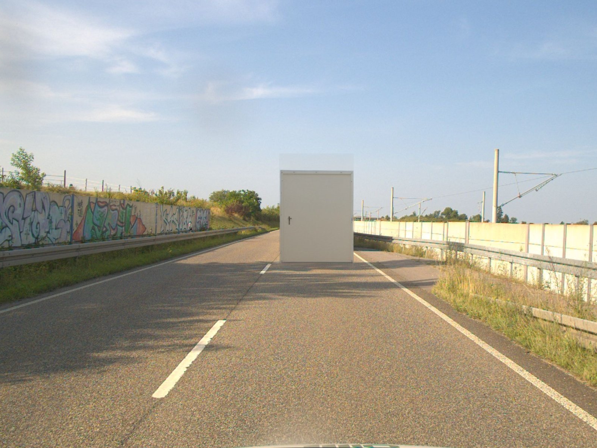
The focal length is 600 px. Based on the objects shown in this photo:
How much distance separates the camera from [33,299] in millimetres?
11195

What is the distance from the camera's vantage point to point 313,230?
33.8 metres

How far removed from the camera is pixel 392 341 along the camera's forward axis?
759 centimetres

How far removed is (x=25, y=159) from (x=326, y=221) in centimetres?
1388

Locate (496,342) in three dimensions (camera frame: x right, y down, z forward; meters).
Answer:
(2.49, 1.42, 7.51)

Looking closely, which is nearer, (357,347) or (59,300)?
(357,347)

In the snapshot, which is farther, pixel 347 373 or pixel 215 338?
pixel 215 338

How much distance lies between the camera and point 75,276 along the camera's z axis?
45.7ft

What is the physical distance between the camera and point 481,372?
6.09 meters

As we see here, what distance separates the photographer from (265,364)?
21.0 ft

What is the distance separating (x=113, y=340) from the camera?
754 cm

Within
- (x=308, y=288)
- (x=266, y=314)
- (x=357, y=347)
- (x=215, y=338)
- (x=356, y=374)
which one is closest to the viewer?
(x=356, y=374)

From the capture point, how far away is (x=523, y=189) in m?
38.1

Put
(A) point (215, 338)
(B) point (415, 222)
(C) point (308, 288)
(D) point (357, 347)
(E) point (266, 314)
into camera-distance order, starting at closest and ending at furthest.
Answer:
(D) point (357, 347) → (A) point (215, 338) → (E) point (266, 314) → (C) point (308, 288) → (B) point (415, 222)

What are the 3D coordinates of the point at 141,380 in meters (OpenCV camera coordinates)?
(-1.48, 1.41, 5.75)

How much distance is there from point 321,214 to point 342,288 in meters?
19.6

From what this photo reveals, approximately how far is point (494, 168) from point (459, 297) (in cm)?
2922

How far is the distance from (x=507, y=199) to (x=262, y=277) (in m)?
27.0

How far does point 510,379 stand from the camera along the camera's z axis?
5711 mm

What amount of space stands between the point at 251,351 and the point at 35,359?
7.49ft

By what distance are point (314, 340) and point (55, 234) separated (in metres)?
15.1

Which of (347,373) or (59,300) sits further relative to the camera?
(59,300)

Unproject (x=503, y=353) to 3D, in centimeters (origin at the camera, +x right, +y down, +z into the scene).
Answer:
(237, 142, 689)
